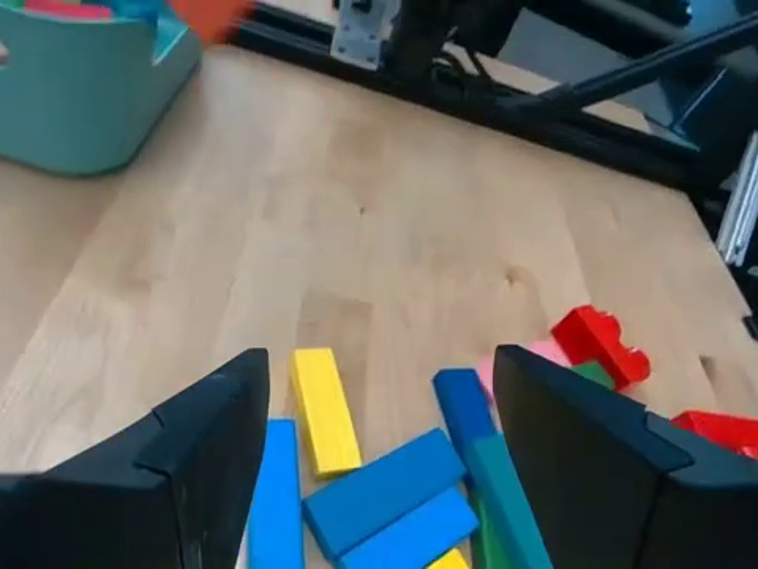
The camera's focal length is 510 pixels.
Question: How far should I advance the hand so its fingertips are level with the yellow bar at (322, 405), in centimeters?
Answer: 14.5 centimeters in the pointing direction.

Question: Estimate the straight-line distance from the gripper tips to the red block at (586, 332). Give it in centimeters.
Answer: 29.6 centimeters, roughly.

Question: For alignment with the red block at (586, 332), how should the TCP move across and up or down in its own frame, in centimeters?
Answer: Aligning the claw with the red block at (586, 332) in the tool frame takes 16.6 centimeters to the right and 9.4 centimeters down.

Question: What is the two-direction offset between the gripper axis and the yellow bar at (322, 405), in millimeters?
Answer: Go 16 millimeters to the left and 100 millimeters down.

